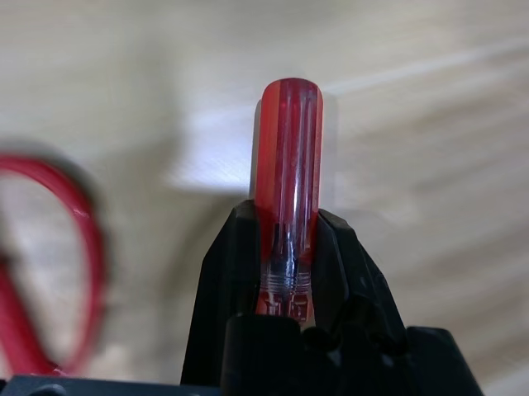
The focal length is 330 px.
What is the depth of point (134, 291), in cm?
12.2
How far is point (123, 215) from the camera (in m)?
0.124
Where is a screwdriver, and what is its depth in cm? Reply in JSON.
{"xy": [288, 164], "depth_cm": 11.2}
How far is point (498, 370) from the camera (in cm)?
13.1
